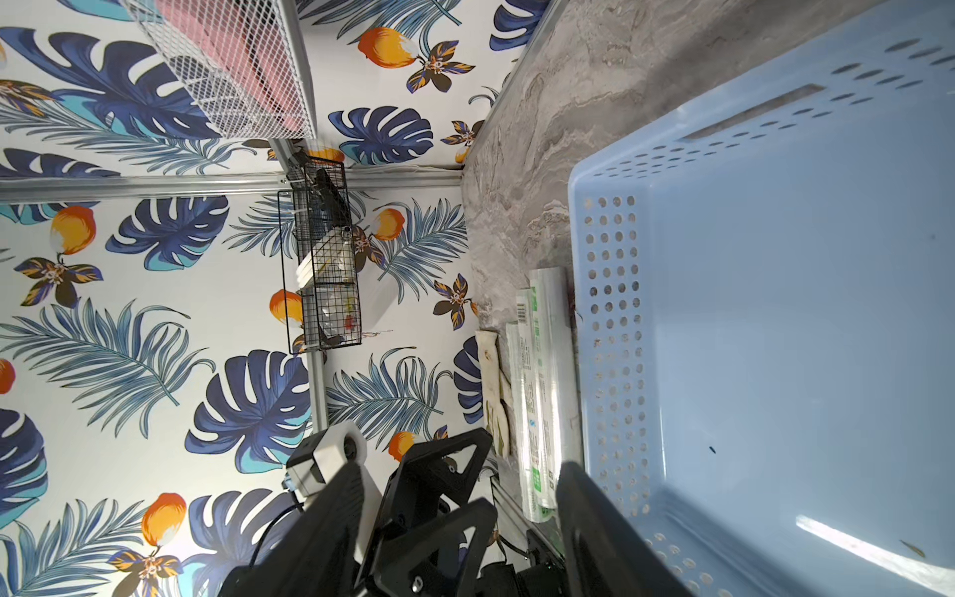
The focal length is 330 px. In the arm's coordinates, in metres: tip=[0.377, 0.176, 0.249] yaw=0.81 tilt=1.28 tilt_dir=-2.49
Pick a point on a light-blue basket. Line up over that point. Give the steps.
Light-blue basket: at (764, 218)
Where the gripper would land: (942, 360)
Offset right in the picture ~ -0.089 m
Offset up in the picture ~ 0.054 m
Picture right, in the arm's axes = (cos(yaw), sin(yaw)) = (cos(0.81), sin(0.81)) = (0.689, 0.724)
Picture up, in the arm's axes = (-sin(yaw), cos(yaw)) = (-0.724, 0.689)
Move = offset right * picture right + offset up * picture up = -0.089 * (0.689, 0.724) + 0.054 * (-0.724, 0.689) = (-0.100, -0.027) m
New position = tip + move = (0.377, 0.176) + (-0.100, -0.027) = (0.277, 0.149) m
Distance to move = sqrt((-0.100)**2 + (-0.027)**2) = 0.104 m
Lined up already (within 0.02 m)? 0.104 >= 0.02, so no
